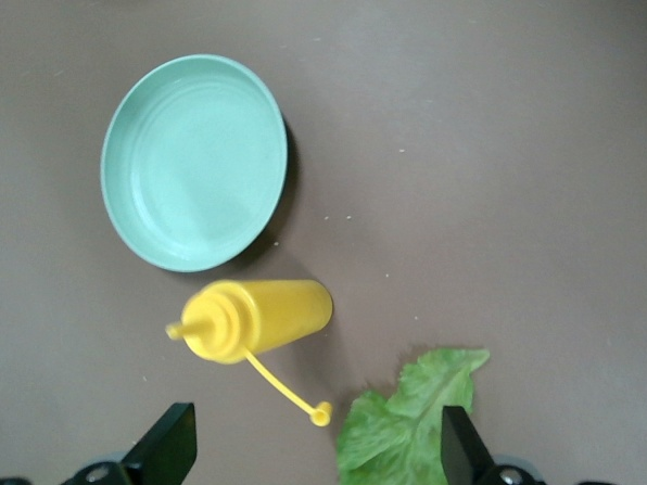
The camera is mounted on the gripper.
Query: If the gripper is at the image centre, which way, right or left, must it move in the image to get away from the mint-green plate at (193, 154)?
Result: Right
Query: A person stands in front of the camera, facing it. Which of their hands, left or right, is nearer to the mint-green plate at (193, 154)?
Result: Right
